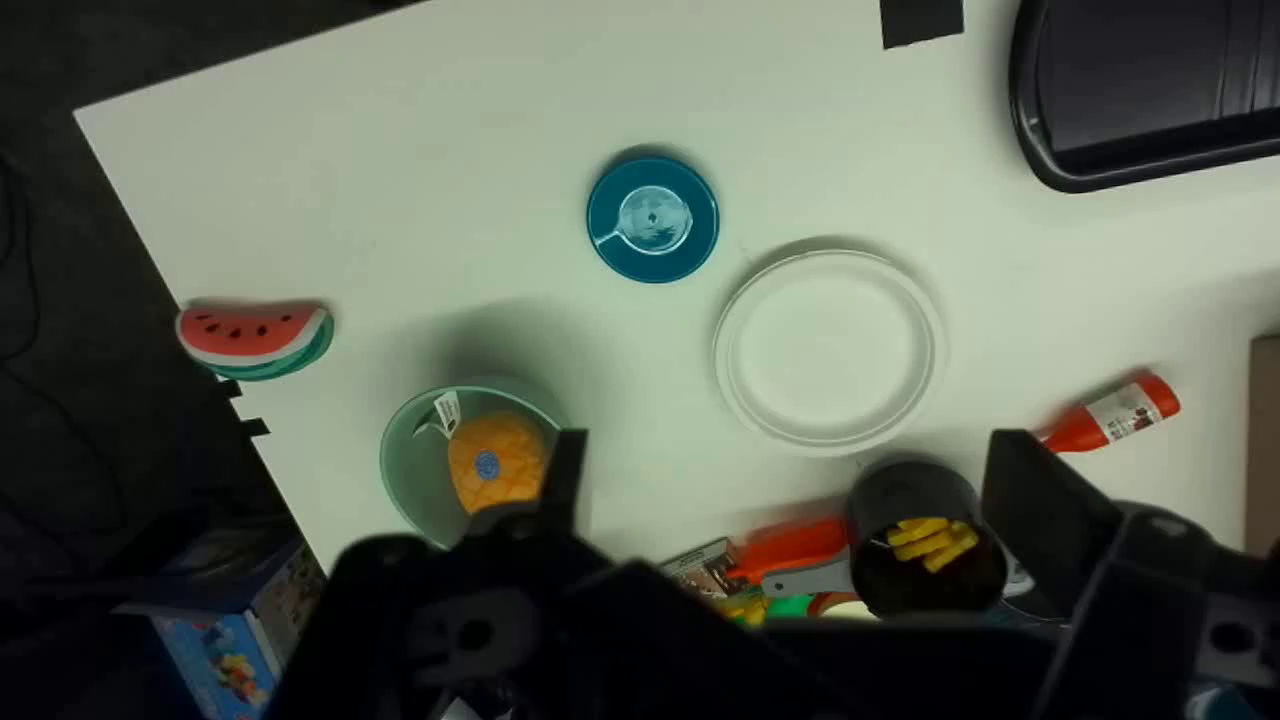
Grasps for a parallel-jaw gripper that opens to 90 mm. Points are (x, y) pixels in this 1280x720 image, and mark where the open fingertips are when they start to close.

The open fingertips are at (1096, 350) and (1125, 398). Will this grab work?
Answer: No

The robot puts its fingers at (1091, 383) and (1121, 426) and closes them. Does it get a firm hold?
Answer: Yes

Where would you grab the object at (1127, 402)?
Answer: [[1051, 436], [1172, 382]]

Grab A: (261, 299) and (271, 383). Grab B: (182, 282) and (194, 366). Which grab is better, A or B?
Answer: A

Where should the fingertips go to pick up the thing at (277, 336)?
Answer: [[242, 295], [262, 387]]

